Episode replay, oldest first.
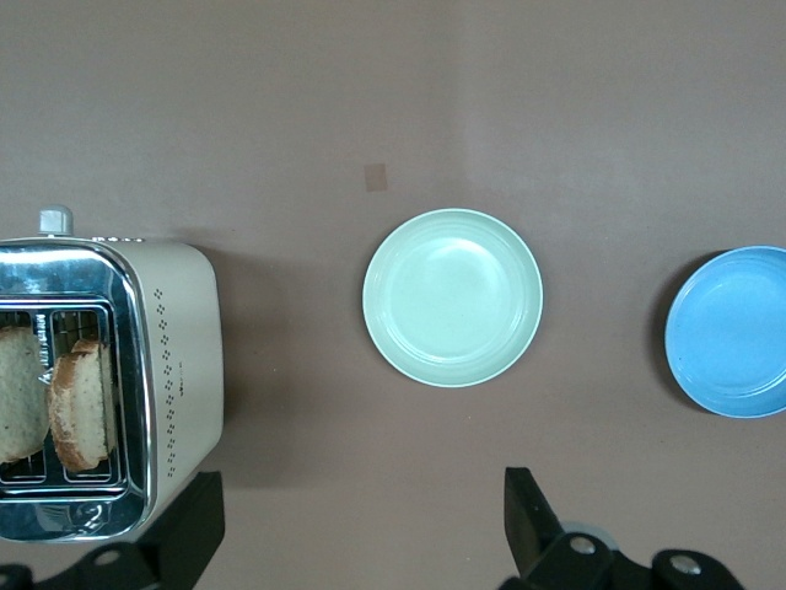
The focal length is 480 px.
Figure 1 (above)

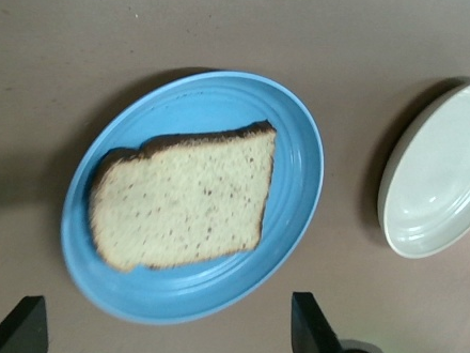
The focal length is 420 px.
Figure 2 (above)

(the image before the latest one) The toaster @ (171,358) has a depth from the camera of 415 mm.
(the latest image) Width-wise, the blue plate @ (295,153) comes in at 196 mm.
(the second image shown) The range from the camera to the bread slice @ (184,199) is 284 mm.
